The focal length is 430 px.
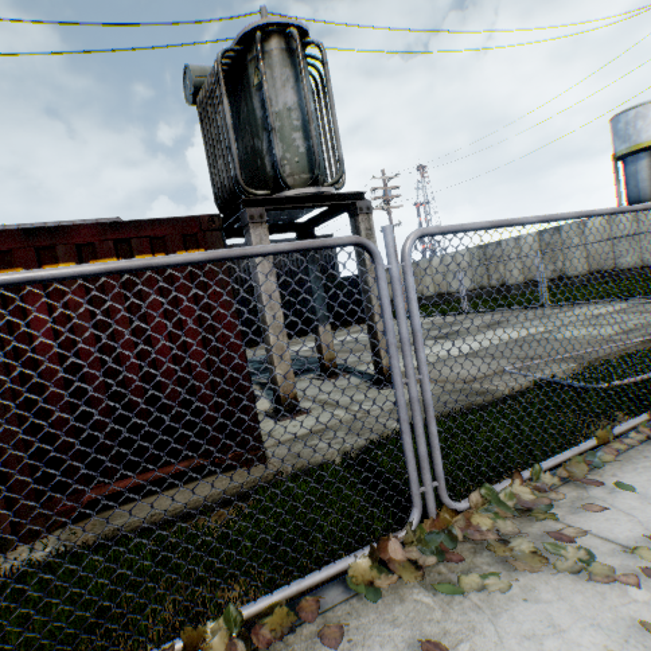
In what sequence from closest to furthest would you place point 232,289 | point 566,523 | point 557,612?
point 557,612, point 566,523, point 232,289

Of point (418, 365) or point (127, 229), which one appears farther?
point (127, 229)

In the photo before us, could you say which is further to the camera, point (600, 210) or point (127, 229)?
point (127, 229)

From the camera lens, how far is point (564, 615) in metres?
2.28

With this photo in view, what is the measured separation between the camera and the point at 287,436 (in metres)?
6.06

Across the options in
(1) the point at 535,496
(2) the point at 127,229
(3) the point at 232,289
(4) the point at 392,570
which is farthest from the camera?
(3) the point at 232,289

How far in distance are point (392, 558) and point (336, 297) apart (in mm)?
22883

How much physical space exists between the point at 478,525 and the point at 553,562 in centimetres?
54

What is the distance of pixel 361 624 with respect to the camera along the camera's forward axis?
2.36 metres

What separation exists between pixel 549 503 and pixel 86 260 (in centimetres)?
464

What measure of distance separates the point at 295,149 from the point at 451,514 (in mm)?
6332

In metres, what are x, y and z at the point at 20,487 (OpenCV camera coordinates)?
(-2.93, 1.55, 3.82)

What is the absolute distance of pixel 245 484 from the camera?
183 inches

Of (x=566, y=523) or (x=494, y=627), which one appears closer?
(x=494, y=627)

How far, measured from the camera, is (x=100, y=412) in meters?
4.22

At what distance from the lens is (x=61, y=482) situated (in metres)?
4.03

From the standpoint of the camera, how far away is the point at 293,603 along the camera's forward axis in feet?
8.51

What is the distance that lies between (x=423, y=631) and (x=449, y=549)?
66 centimetres

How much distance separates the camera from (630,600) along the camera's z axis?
2.34 meters

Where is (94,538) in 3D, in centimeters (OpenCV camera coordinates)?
(-221, 204, 386)

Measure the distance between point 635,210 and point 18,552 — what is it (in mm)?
6642

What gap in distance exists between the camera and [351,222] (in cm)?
820

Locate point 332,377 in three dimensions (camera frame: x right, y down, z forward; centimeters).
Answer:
(13, 119, 990)
